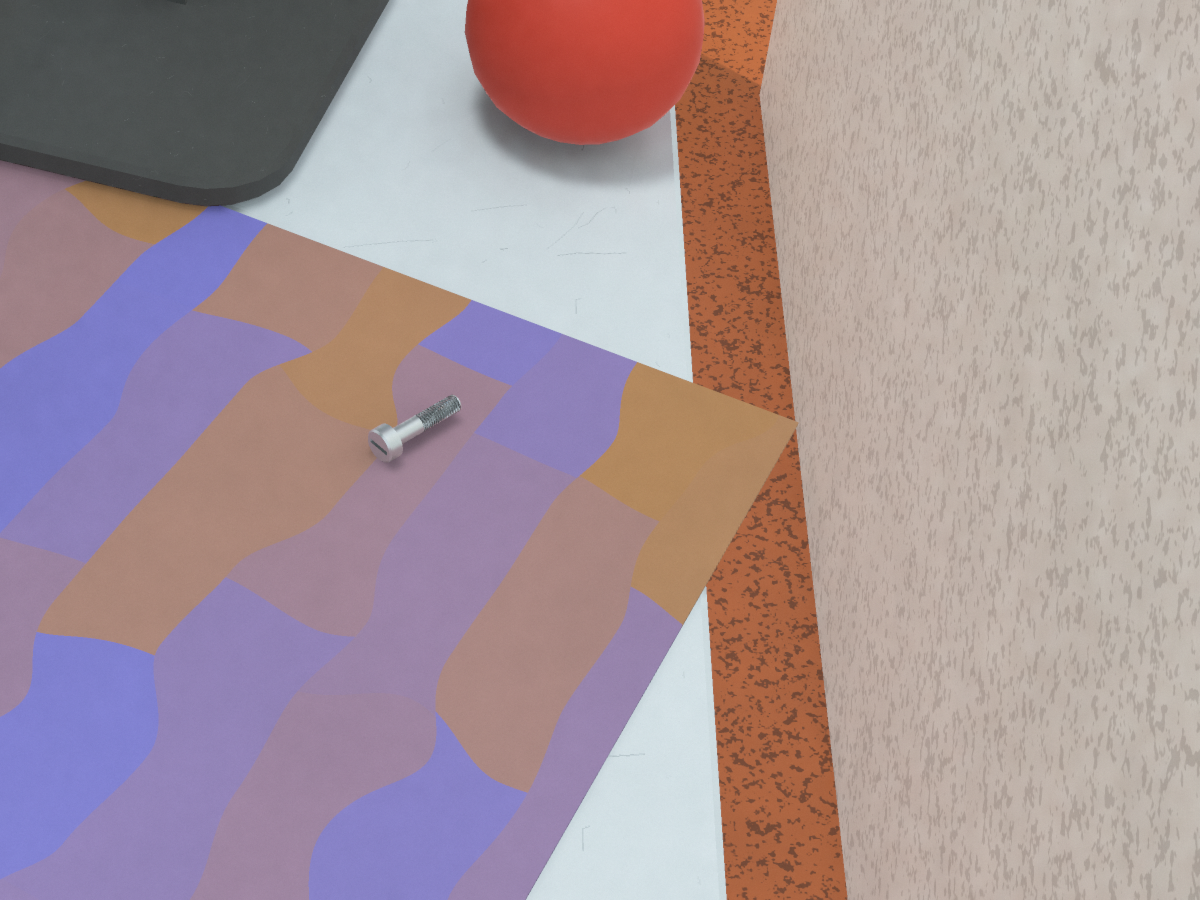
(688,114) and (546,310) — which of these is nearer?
(546,310)

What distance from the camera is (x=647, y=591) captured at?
1.906ft

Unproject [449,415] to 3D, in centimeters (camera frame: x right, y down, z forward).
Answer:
(-4.0, -0.9, 61.3)

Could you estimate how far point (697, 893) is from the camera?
51.9 cm

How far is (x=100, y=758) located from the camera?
1.728 ft

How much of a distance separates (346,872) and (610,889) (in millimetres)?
58

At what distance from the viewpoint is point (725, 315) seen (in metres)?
1.878

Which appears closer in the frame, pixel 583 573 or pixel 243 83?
pixel 583 573

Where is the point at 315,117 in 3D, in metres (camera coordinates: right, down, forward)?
(-0.085, -0.099, 0.694)

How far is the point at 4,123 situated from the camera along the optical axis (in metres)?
0.672

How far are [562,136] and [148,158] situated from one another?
121mm

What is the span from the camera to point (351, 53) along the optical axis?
71.9 centimetres

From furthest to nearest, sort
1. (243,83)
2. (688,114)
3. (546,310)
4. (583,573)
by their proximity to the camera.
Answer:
(688,114), (243,83), (546,310), (583,573)

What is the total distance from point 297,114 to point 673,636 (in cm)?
21.6

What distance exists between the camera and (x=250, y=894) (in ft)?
1.657

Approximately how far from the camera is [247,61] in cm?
70.6

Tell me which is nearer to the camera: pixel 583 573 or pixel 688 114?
pixel 583 573

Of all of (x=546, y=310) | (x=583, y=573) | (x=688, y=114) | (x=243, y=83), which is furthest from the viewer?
(x=688, y=114)

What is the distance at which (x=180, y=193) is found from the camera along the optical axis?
2.182 ft

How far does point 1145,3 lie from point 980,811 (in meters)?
0.415

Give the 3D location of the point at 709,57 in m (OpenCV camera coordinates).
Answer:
(0.100, -0.360, 2.136)

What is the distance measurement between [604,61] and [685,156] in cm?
136.6

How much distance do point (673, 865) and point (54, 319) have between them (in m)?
0.234
